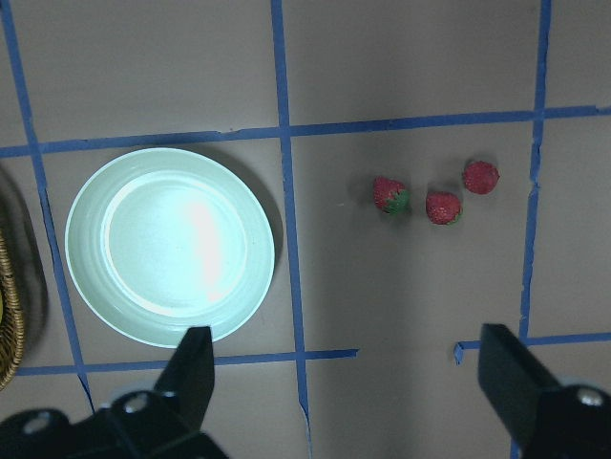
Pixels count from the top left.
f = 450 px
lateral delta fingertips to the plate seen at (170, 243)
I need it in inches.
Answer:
To be in line with the plate seen at (170, 243), the fingertips should slide 6.3 inches left.
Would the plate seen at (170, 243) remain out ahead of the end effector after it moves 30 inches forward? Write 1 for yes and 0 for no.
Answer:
0
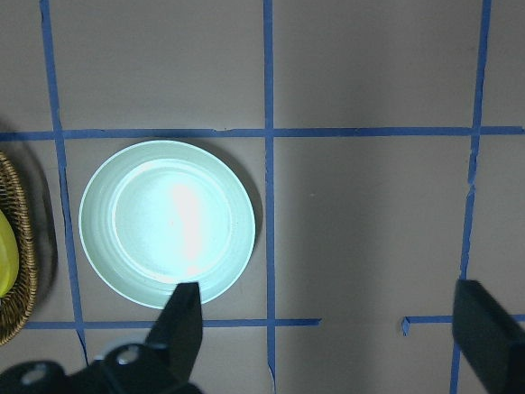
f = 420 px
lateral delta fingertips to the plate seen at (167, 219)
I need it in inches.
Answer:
To be in line with the plate seen at (167, 219), the fingertips should slide 6.7 inches left.
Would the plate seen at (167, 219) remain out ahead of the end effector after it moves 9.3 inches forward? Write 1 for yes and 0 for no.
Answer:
1
